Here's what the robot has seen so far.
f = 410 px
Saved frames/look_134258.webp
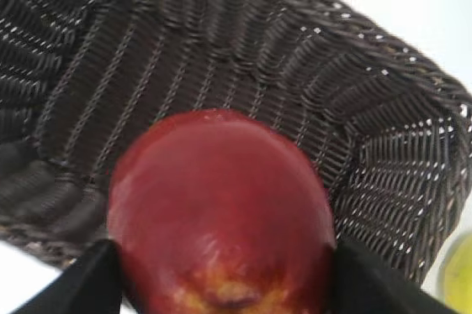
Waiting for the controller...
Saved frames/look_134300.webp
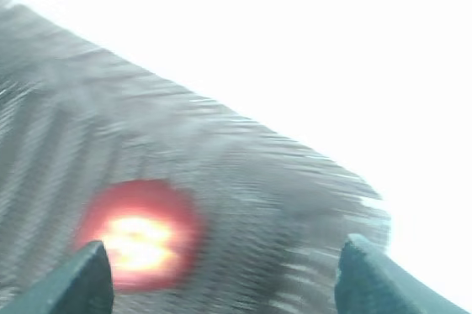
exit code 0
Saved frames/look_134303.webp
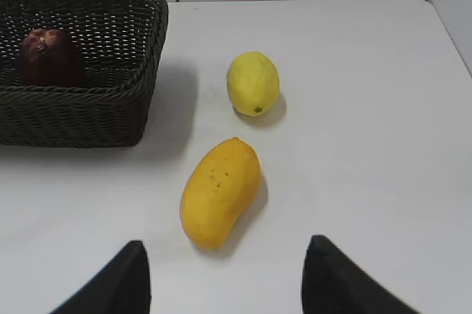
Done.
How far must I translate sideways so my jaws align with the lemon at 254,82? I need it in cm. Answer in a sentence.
I need to move sideways to line up with the lemon at 254,82, and the move is 3.6 cm right.
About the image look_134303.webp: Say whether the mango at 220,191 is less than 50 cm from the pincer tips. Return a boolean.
true
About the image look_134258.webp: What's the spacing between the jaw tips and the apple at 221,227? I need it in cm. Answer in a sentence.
Measured from the fingertips, the apple at 221,227 is 2.9 cm away.
